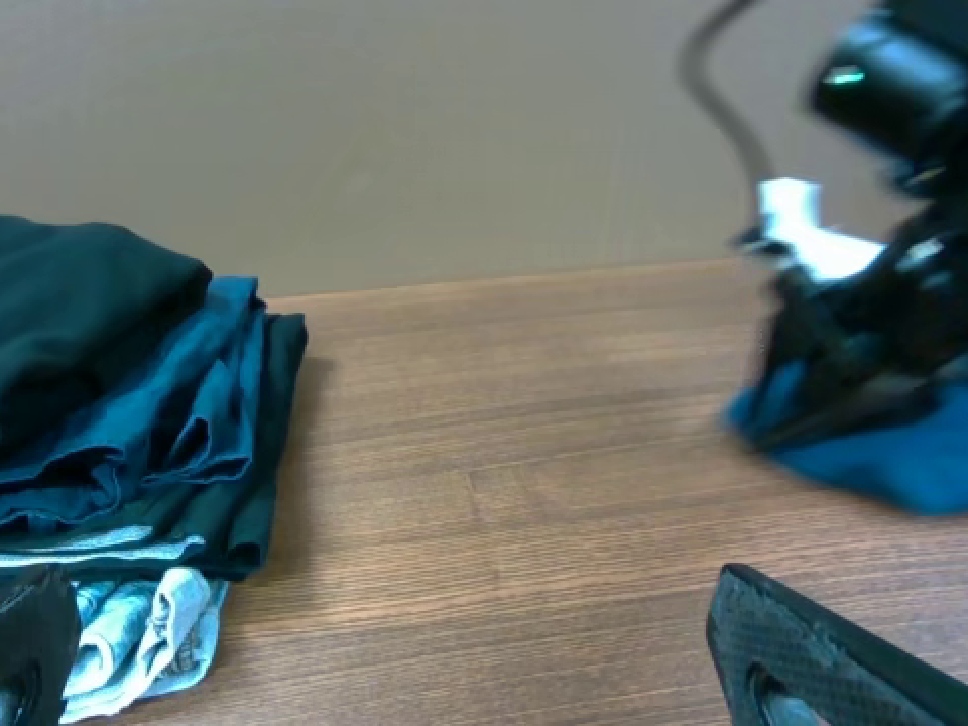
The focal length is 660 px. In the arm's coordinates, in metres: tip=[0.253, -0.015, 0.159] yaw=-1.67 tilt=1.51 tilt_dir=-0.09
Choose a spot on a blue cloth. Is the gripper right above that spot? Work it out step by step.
Blue cloth: at (166, 432)
Going straight down, the gripper lands: below the image
Error right in the image ≈ -0.113 m
Error up in the image ≈ 0.184 m
Image right, in the arm's axes = (cos(yaw), sin(yaw)) = (cos(-1.67), sin(-1.67)) = (-0.099, -0.995)
Image up, in the arm's axes = (-sin(yaw), cos(yaw)) = (0.995, -0.099)
Move = error right · image right + error up · image up = -0.113 · (-0.099, -0.995) + 0.184 · (0.995, -0.099) = (0.194, 0.094) m
Target = tip + move = (0.253, -0.015) + (0.194, 0.094) = (0.447, 0.079) m
Distance to move = √(0.194² + 0.094²) = 0.216 m
Lined up (within 0.02 m)? 0.216 ≥ 0.02, so no
